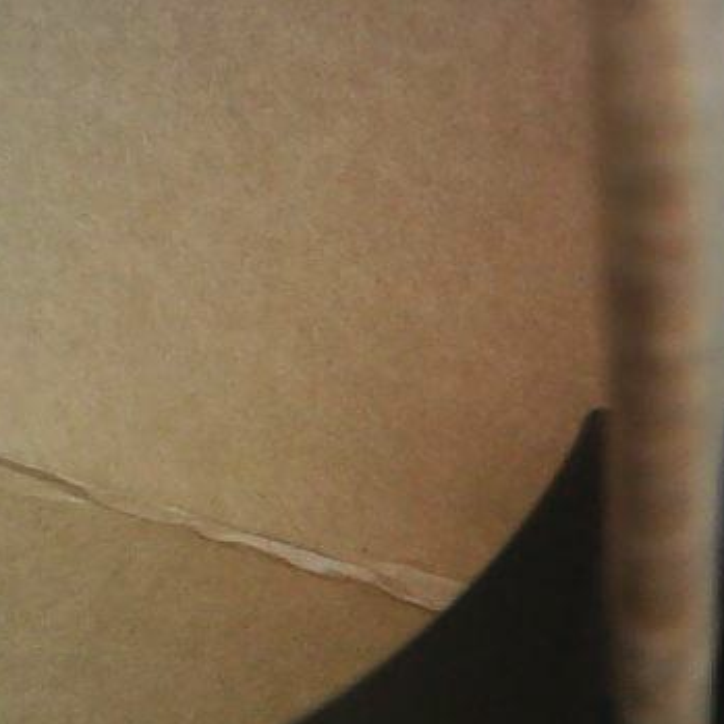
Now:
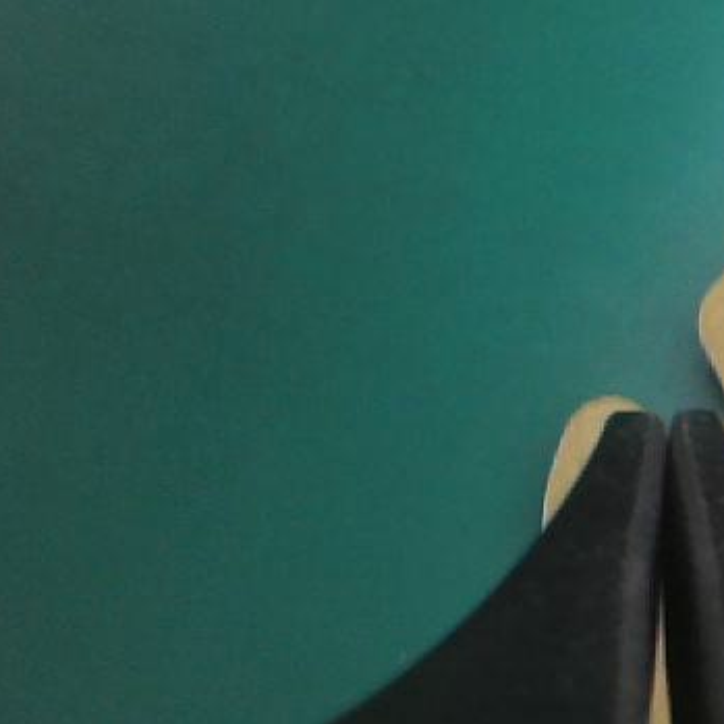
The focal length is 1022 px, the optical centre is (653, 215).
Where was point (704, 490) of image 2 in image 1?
on the gripper
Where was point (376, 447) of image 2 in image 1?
out of view
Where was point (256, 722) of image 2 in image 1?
out of view
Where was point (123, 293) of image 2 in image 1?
out of view
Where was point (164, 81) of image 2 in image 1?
out of view
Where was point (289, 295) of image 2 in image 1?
out of view
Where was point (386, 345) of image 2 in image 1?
out of view
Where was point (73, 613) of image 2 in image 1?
out of view
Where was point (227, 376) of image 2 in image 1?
out of view
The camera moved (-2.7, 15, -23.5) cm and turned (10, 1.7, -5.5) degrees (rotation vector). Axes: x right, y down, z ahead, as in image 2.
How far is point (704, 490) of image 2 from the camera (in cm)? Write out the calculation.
In image 1: it moves with the camera, so can't triangulate
Depth by eye ~ 9.7 cm
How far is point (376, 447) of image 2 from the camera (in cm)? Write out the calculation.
In image 1: out of view, so can't triangulate
Depth by eye ~ 44.5 cm
